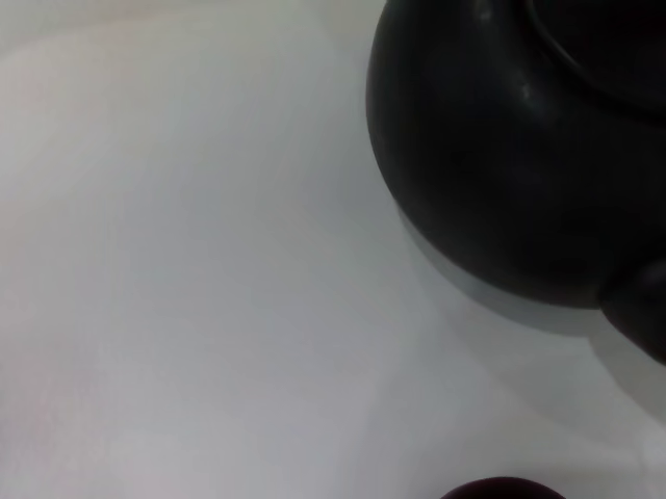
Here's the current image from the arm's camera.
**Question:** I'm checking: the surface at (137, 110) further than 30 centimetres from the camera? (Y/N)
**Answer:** N

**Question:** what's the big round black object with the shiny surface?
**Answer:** it looks like a black teapot.

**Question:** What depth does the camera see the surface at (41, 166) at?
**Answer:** 22 centimetres

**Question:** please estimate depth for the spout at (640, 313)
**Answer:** 16 centimetres

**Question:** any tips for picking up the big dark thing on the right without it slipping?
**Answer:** it's smooth and rounded, so get a firm, steady grip and keep it upright in case there's liquid inside.

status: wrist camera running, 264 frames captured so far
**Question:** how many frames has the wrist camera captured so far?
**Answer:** it's captured 264 frames so far.

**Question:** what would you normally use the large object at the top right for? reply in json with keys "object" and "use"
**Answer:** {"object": "teapot", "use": "brewing and pouring tea"}

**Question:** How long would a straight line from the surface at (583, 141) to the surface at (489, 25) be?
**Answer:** 4 centimetres

